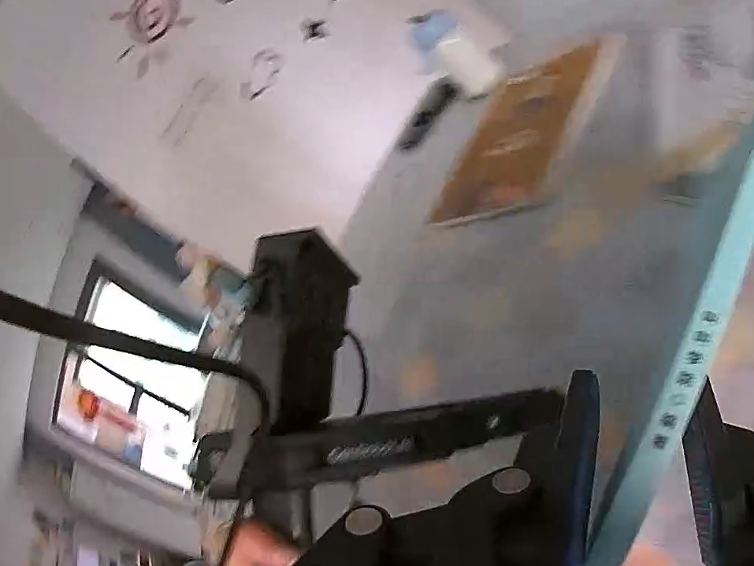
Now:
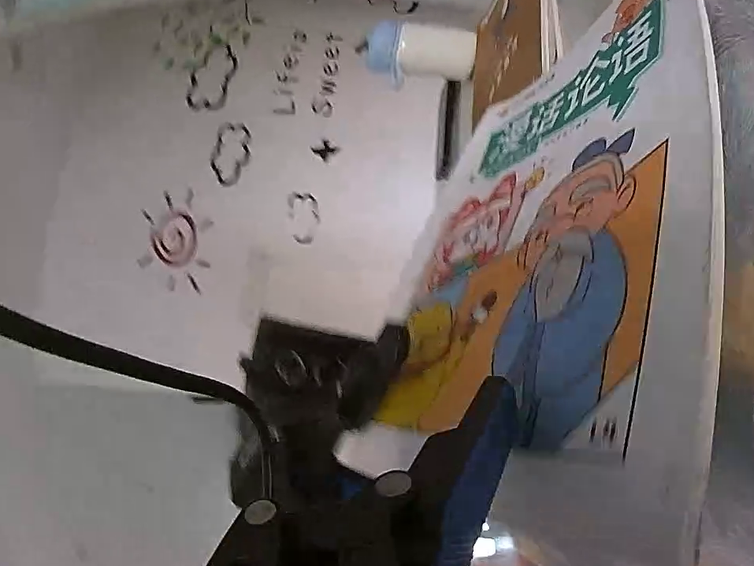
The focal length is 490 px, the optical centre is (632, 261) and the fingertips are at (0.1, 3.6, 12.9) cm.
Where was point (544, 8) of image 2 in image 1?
[564, 139]
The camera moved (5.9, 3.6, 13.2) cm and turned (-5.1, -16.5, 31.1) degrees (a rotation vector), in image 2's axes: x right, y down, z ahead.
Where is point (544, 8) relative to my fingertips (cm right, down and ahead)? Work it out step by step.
In image 1: (564, 139)
Lens distortion: too large to triangulate
Depth ≈ 27.5 cm
Right of the camera ≈ -5.5 cm
Down from the camera ≈ -15.9 cm
Offset = (right, down, depth) - fingertips = (-5.5, -15.9, 27.5) - (0.1, 3.6, 12.9) = (-5.6, -19.5, 14.6) cm
Between the fingers? no
